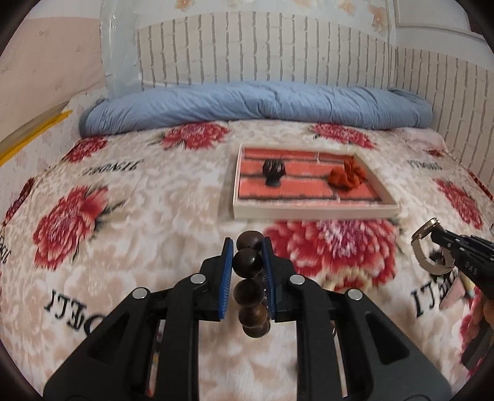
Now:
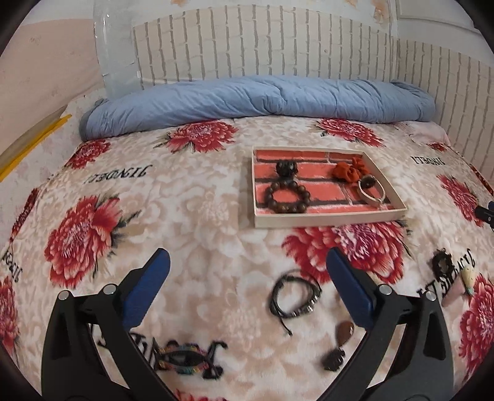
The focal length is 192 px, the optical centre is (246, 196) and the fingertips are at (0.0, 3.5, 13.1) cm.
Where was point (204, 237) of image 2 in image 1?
[181, 225]
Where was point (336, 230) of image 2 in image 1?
[321, 225]
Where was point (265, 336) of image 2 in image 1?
[234, 331]
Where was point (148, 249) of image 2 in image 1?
[127, 235]
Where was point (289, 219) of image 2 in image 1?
[269, 211]
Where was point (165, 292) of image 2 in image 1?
[136, 276]
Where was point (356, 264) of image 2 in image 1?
[340, 261]
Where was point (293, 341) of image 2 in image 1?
[265, 340]
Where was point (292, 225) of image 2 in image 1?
[273, 217]
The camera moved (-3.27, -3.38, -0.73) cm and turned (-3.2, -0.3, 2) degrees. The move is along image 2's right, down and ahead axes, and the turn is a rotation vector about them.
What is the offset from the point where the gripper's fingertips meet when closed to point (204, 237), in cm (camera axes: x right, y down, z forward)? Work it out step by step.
In image 1: (181, 225)
Lens distortion: small
Without the rotation = (181, 225) rotated by (3.2, 0.3, -2) degrees = (183, 216)
Disparity in x = 183 - 204 = -21 px
Pixels from centre = 183 - 246 = -63 px
Depth = (focal length · move right - pixels from centre · move ahead) / disparity = (192 · (-3.27) - (-63) · (-0.73)) / (-21) = (-627.84 - 45.99) / (-21) = -673.83 / (-21) = 32.1 cm
Right of the camera ≈ -7.3 cm
Down from the camera ≈ 7.1 cm
Offset = (right, down, depth) - fingertips = (-7.3, 7.1, 32.1) - (0.0, 3.5, 13.1) = (-7.3, 3.6, 19.0) cm
Is that point where the fingertips would close? no
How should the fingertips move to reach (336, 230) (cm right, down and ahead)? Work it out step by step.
In image 1: (321, 225)
Lens distortion: too large to triangulate
Estimated depth ≈ 31.5 cm
Right of the camera ≈ 16.2 cm
Down from the camera ≈ 6.2 cm
Offset = (right, down, depth) - fingertips = (16.2, 6.2, 31.5) - (0.0, 3.5, 13.1) = (16.2, 2.7, 18.4) cm
Is that point where the fingertips would close? no
